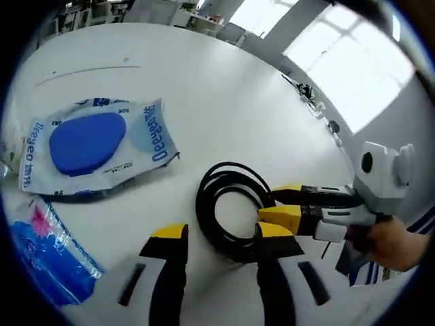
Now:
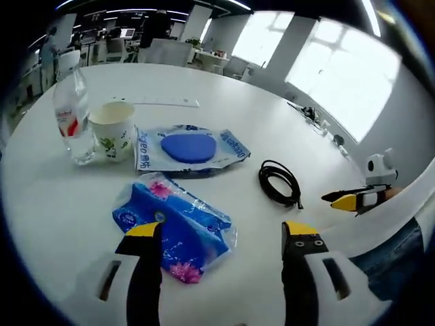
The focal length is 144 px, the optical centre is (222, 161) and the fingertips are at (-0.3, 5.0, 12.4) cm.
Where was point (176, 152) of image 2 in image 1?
[60, 155]
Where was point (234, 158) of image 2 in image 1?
[145, 163]
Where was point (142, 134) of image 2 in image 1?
[35, 127]
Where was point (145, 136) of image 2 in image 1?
[37, 132]
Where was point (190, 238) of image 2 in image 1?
out of view
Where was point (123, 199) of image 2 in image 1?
out of view
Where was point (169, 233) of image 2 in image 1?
out of view
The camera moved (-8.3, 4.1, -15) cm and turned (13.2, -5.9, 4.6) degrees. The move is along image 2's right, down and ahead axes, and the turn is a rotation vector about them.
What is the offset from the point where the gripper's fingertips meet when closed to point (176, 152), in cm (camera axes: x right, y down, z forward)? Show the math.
Match in image 1: (60, 155)
Lens distortion: too large to triangulate
Depth ~ 23.7 cm
Right of the camera ~ -7.8 cm
Down from the camera ~ -1.5 cm
Offset = (right, down, depth) - fingertips = (-7.8, -1.5, 23.7) - (-0.3, 5.0, 12.4) = (-7.5, -6.5, 11.3) cm
Between the fingers? no
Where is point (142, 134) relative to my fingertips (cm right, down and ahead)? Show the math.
Match in image 1: (35, 127)
Lens distortion: too large to triangulate
Depth ~ 22.8 cm
Right of the camera ~ -14.4 cm
Down from the camera ~ -4.9 cm
Offset = (right, down, depth) - fingertips = (-14.4, -4.9, 22.8) - (-0.3, 5.0, 12.4) = (-14.1, -9.9, 10.4) cm
Between the fingers? no
